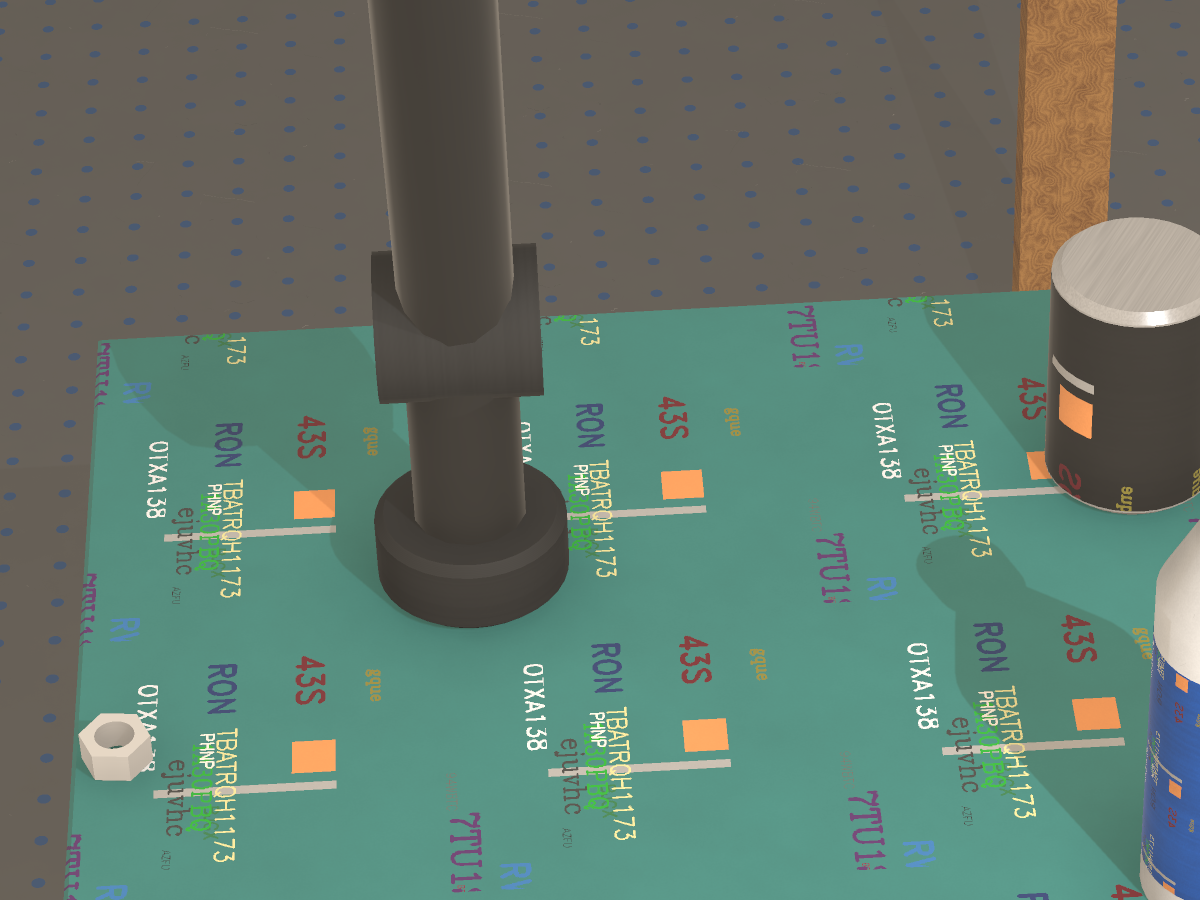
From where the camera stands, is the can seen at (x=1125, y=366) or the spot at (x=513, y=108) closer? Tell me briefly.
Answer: That's the can seen at (x=1125, y=366).
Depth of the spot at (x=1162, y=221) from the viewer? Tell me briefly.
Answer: Approximately 1.98 m.
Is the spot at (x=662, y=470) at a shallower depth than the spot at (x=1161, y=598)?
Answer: no
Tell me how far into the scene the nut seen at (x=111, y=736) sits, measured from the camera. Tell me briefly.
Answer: About 1.91 m from the camera.
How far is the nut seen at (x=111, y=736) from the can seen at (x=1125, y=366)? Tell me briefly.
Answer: That's roughly 0.45 m.
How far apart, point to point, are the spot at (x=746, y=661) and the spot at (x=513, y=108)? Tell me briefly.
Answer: It's about 1.71 m.
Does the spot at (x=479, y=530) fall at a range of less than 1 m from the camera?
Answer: no
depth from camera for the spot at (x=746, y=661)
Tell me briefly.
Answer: Looks like 1.94 m.
